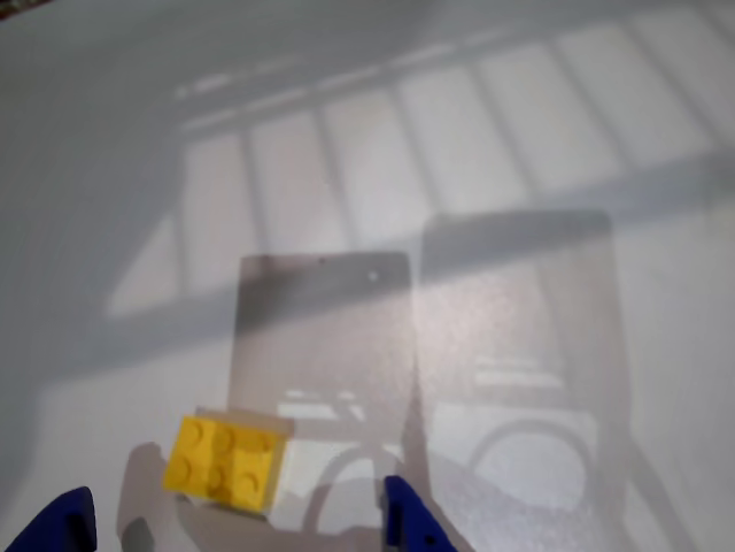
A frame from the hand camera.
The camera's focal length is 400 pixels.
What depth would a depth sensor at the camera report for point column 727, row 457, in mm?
approx. 92 mm
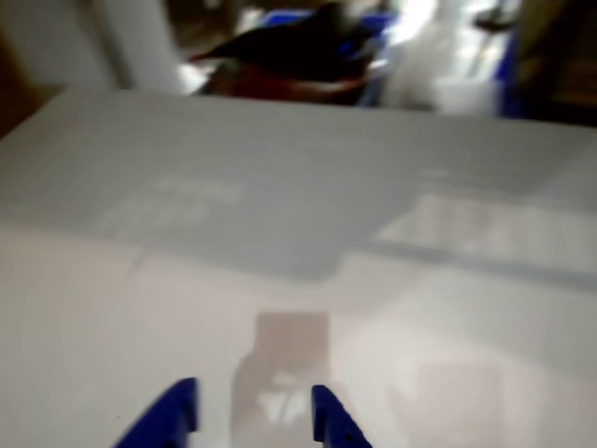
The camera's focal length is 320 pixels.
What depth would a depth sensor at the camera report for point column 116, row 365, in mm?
approx. 228 mm
